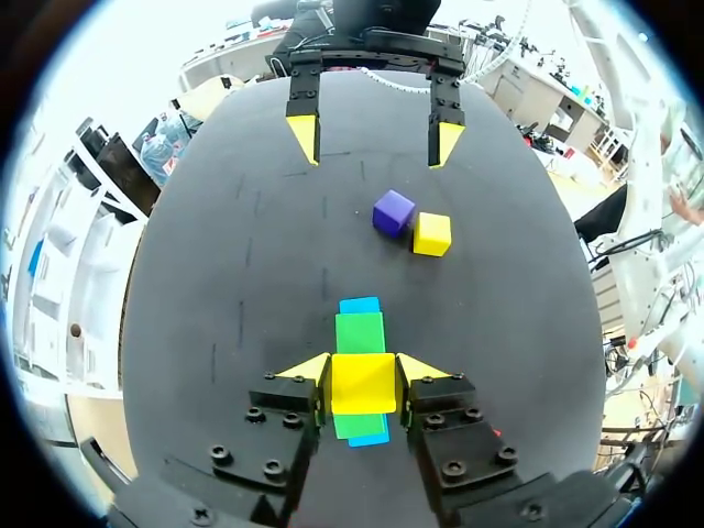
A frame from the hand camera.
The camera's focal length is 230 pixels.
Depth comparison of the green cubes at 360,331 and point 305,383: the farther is the green cubes at 360,331.
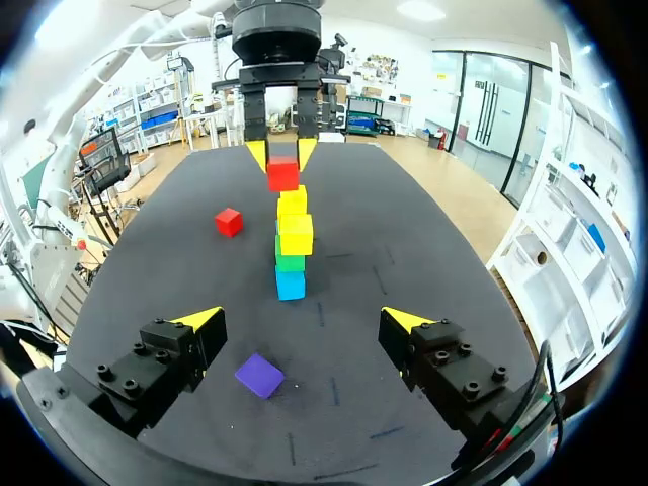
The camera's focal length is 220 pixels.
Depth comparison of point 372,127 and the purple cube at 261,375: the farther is point 372,127.
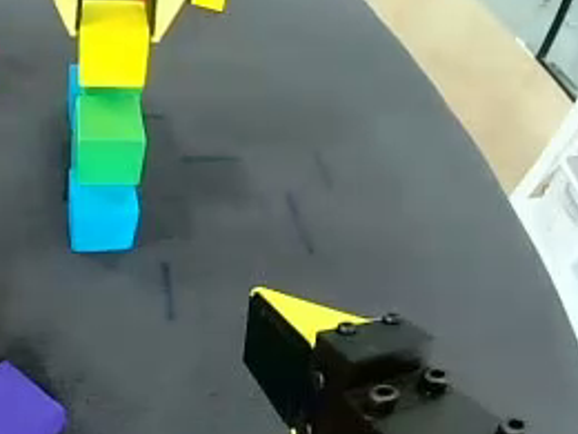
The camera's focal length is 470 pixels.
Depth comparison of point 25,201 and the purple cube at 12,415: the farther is point 25,201.
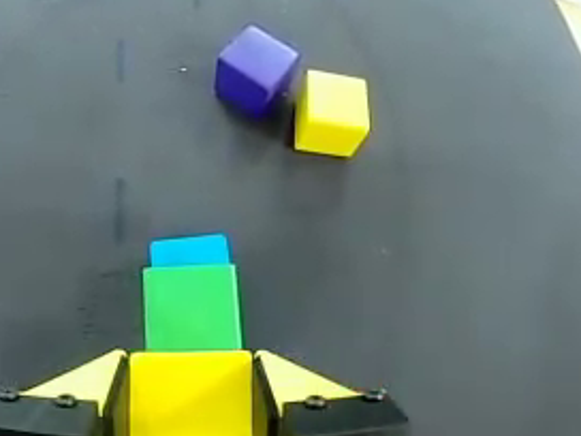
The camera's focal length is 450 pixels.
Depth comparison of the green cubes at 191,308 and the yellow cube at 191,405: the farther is the green cubes.
